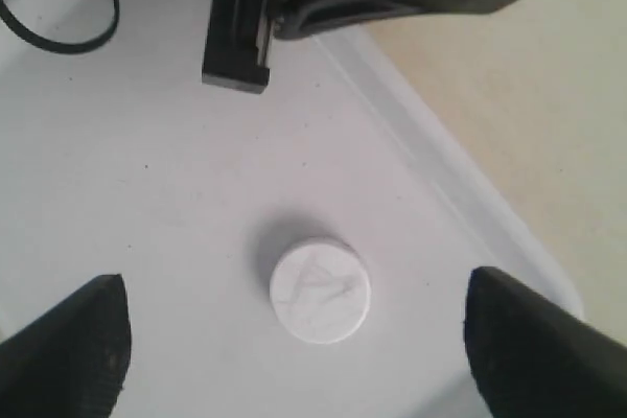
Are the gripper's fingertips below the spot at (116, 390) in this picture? No.
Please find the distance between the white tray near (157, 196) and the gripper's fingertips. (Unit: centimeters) It measures 12cm.
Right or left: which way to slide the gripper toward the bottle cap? It's right for the bottle cap.
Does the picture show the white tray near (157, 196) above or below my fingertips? In the picture, the white tray near (157, 196) is above the fingertips.
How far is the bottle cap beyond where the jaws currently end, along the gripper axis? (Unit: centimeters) Looks like 7cm.
